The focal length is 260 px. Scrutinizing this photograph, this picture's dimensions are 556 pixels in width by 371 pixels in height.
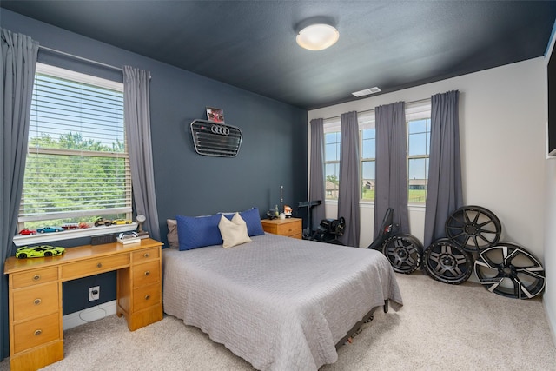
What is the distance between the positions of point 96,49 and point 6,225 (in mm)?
1784

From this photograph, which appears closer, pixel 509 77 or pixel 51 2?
pixel 51 2

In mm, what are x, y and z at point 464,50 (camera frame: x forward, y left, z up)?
(2797, -1997, 1443)

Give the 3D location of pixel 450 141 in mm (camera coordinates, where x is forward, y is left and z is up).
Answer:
(3518, -2324, 597)

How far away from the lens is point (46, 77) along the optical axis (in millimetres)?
2373

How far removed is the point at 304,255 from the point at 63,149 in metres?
2.50

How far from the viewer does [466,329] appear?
2.34 meters

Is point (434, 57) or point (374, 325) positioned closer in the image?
point (374, 325)

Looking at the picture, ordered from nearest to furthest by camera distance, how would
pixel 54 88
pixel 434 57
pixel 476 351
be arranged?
pixel 476 351, pixel 54 88, pixel 434 57

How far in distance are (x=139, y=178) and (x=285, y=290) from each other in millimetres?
2017

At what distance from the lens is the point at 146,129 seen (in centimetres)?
286

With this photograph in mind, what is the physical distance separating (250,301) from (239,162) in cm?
251

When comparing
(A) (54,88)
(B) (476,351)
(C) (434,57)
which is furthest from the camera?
(C) (434,57)

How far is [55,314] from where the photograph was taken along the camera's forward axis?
197 cm

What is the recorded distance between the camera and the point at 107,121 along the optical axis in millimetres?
2748

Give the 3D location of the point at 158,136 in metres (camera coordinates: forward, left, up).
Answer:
(3.07, 1.41, 0.57)

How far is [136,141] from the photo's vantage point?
2787 millimetres

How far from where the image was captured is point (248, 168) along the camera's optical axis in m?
4.11

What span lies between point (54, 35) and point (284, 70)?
2313 millimetres

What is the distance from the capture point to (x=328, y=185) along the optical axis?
5.01 m

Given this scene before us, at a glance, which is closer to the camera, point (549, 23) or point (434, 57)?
point (549, 23)

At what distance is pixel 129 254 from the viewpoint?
92.9 inches

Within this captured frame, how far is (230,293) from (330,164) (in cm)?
358
